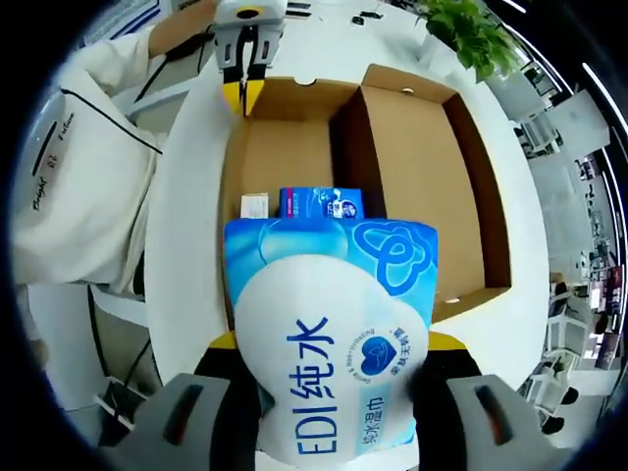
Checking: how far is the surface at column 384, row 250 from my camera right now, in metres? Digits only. 0.077
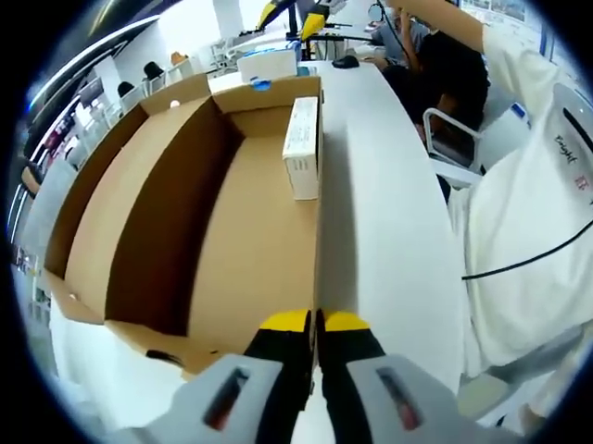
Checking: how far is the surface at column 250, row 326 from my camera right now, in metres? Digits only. 0.159
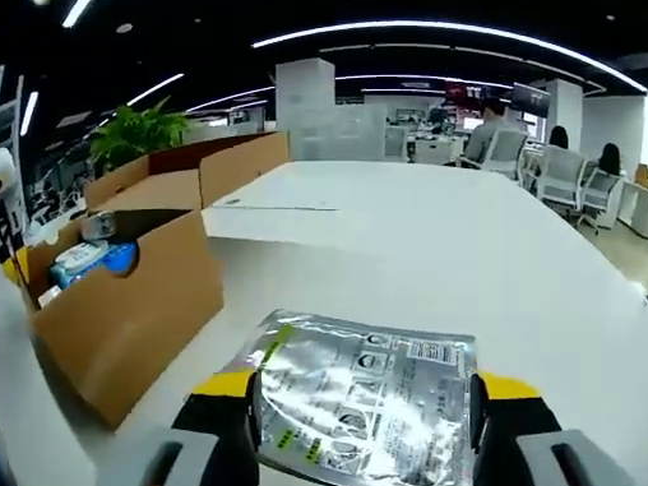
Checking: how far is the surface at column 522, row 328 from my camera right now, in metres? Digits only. 0.164
